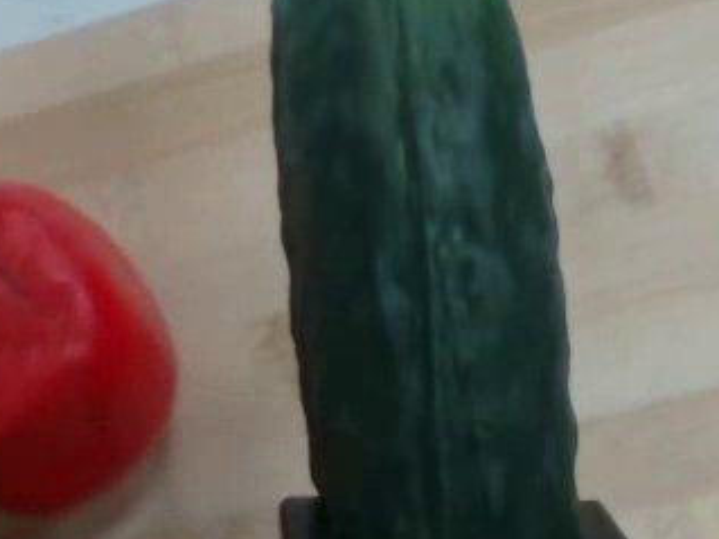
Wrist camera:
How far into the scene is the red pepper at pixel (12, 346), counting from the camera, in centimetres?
29.6 cm
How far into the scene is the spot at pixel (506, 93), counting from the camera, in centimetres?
15.9 cm
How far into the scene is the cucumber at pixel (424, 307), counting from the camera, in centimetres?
15.1 cm
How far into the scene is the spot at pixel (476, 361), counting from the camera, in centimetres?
15.2 cm
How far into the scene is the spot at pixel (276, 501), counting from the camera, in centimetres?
34.9 cm
